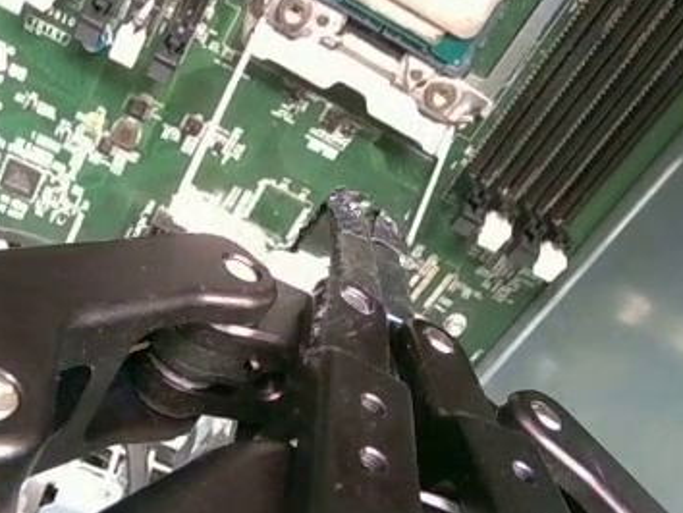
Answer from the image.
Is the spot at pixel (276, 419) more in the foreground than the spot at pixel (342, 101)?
Yes

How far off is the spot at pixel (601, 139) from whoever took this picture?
The camera sees the spot at pixel (601, 139) at a depth of 9.0 in.

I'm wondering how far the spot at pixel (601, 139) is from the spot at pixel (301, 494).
The estimated distance from the spot at pixel (601, 139) to the spot at pixel (301, 494) is 7.2 in.

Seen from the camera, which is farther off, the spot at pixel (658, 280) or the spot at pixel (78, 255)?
Of the spot at pixel (658, 280) and the spot at pixel (78, 255), the one with the larger depth is the spot at pixel (658, 280).

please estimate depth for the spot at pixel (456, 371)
The estimated depth of the spot at pixel (456, 371) from the camera is 4.8 in.

